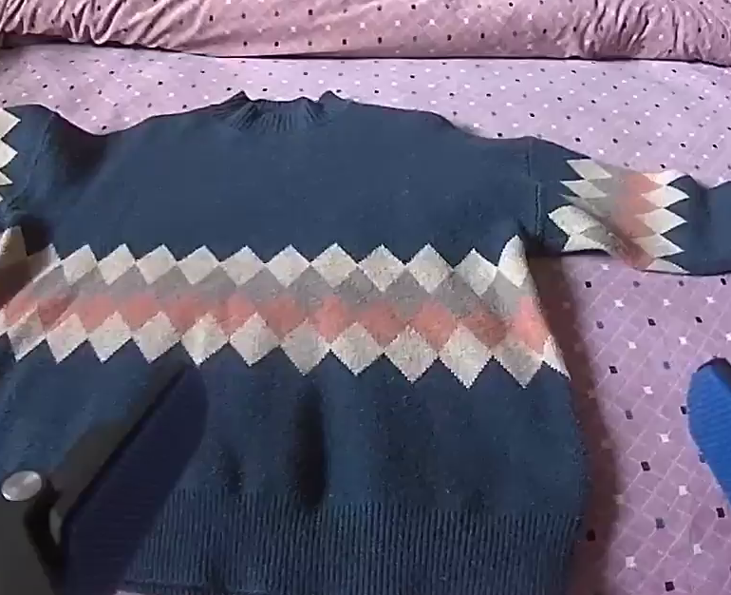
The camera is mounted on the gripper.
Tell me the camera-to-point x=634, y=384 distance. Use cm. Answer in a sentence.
The z-distance from the camera to point x=634, y=384 is 46.3 cm.

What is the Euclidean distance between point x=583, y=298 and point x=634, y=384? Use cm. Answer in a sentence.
Point x=583, y=298 and point x=634, y=384 sit about 10.5 cm from each other.

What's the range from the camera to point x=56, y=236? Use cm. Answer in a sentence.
In camera coordinates, point x=56, y=236 has a depth of 56.9 cm.

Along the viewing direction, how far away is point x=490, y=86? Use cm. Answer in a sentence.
The z-distance from the camera to point x=490, y=86 is 79.8 cm.

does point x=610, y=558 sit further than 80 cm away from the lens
no

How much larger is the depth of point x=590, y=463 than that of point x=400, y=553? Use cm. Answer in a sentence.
The additional distance from the camera to point x=590, y=463, beyond point x=400, y=553, is 6.1 cm.

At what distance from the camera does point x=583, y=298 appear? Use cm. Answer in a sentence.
From the viewpoint of this photo, point x=583, y=298 is 53.2 cm away.

